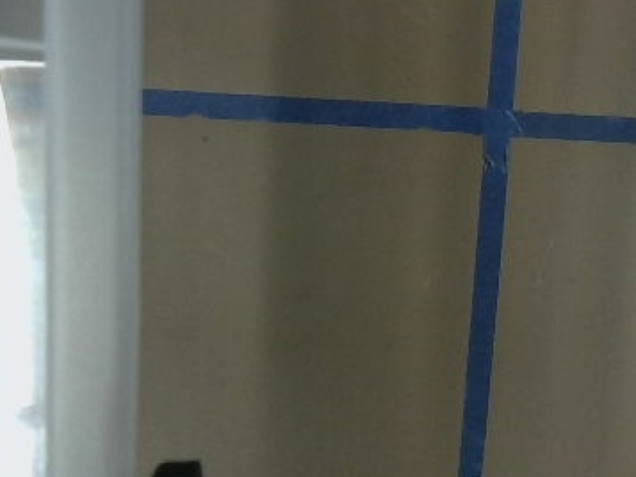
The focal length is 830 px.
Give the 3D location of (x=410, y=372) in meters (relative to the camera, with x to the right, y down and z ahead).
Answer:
(0.037, 0.054, 0.334)

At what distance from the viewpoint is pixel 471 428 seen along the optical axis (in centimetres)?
33.8

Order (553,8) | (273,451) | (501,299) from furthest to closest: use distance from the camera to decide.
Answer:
1. (273,451)
2. (501,299)
3. (553,8)

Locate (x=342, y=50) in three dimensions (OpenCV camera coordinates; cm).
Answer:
(0.9, -7.0, 30.7)

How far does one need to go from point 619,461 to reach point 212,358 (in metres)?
0.170

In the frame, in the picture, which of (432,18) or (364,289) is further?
(364,289)

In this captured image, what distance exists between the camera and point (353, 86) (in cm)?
31.0

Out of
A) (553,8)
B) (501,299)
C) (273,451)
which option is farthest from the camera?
(273,451)

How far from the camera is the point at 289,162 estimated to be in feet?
1.045

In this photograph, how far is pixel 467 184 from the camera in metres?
0.315

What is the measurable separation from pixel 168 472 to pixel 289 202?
7.30 inches

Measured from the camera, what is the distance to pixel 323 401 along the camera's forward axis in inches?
13.39

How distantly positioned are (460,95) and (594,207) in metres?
0.068

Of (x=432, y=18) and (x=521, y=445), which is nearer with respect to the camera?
(x=432, y=18)

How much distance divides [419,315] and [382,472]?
68mm

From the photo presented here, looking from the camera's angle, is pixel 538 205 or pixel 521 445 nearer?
pixel 538 205

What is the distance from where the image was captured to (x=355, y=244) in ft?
1.063

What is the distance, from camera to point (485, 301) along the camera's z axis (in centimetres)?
32.5

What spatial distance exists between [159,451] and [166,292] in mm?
67

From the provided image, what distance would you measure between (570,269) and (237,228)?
0.430 feet

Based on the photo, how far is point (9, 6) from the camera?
0.313m

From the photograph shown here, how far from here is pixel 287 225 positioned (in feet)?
1.063

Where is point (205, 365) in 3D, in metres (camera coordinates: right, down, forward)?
(-0.044, 0.050, 0.340)
